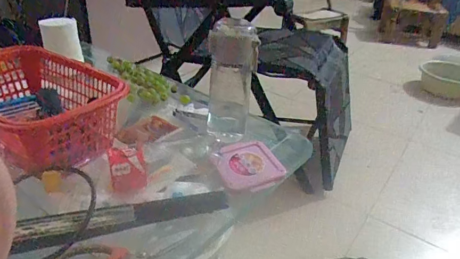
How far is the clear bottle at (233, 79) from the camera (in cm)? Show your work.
Endpoints: (234, 17), (231, 142)
Actual span ~ 21.7 cm
Span in pixels = sqrt((234 - 231)**2 + (142 - 17)**2) = 125 px
Focal length ~ 360 px
Depth = focal length * actual span / span in pixels = 360 * 21.7 / 125 = 62.5 cm
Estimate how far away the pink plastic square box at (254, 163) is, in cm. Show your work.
Endpoints: (215, 167), (285, 167)
Actual span ~ 11.2 cm
Span in pixels = 285 - 215 = 70 px
Depth = focal length * actual span / span in pixels = 360 * 11.2 / 70 = 57.6 cm
